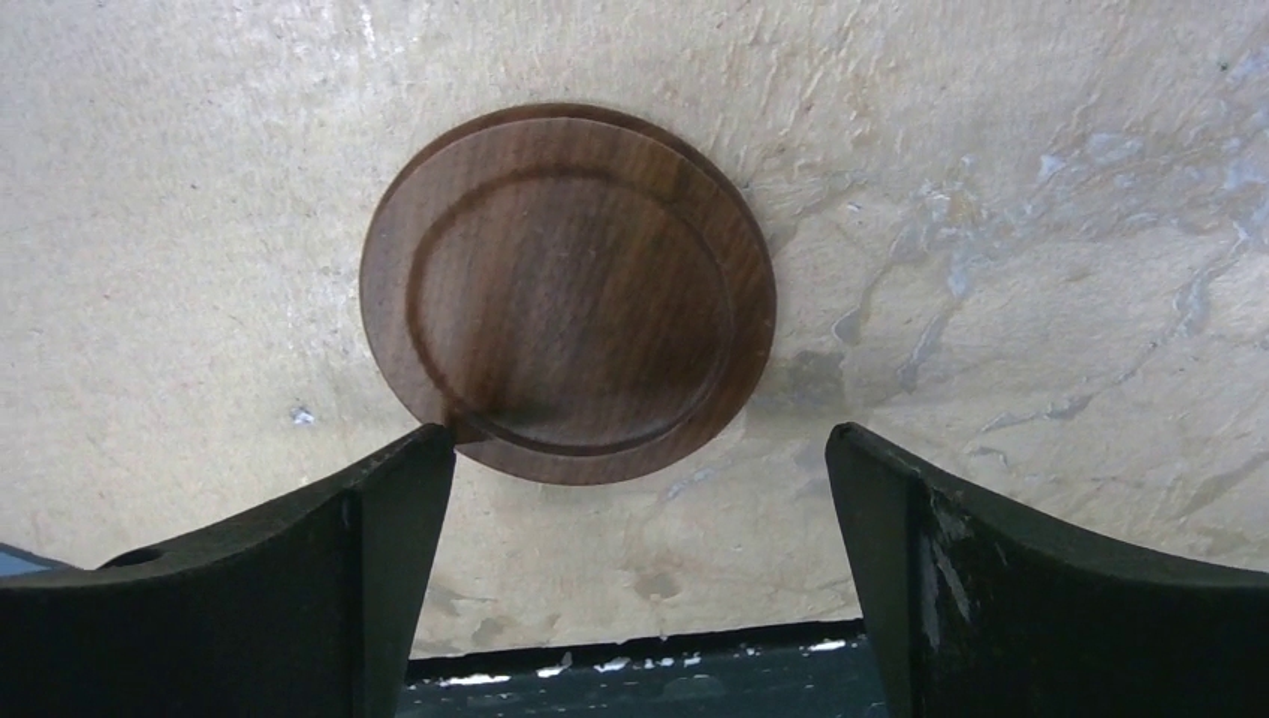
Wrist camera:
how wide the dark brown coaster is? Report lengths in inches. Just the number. 3.6
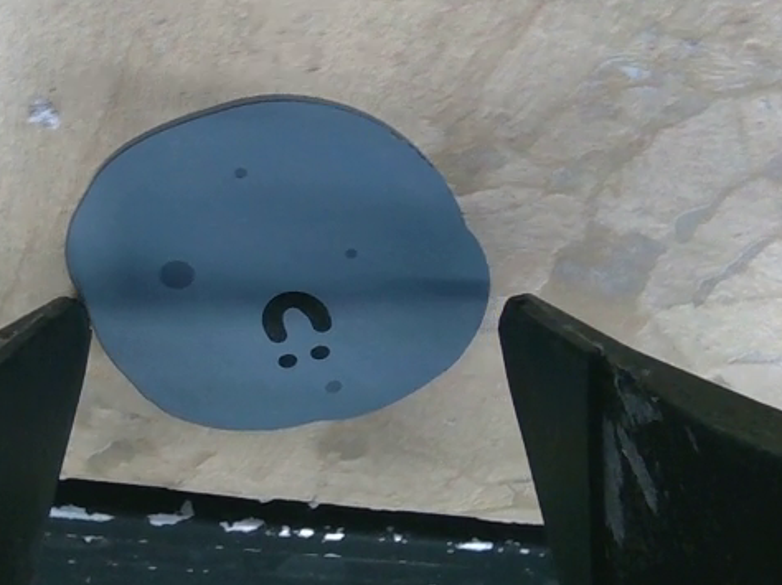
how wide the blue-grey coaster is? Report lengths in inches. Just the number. 3.1
